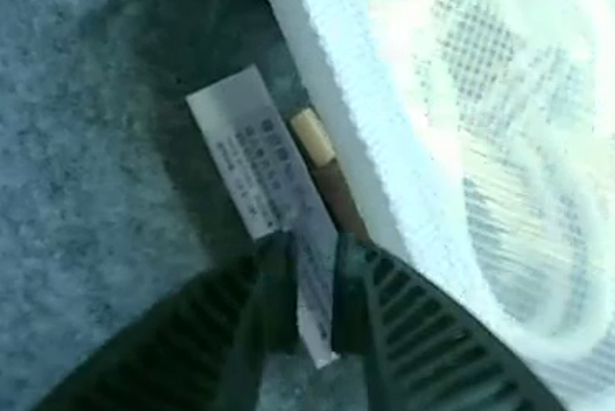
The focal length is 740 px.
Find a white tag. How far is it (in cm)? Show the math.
Location: (256, 155)
Opposite edges: (249, 234), (320, 200)
Size in pixels = √((320 − 249)² + (234 − 200)²) = 79 px
Physical size ≈ 1.6 cm
Depth = focal length × physical size ÷ size in pixels = 740 × 1.6 ÷ 79 = 15.0 cm
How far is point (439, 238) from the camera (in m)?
0.138
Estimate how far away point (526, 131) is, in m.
0.161
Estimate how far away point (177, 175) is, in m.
0.156
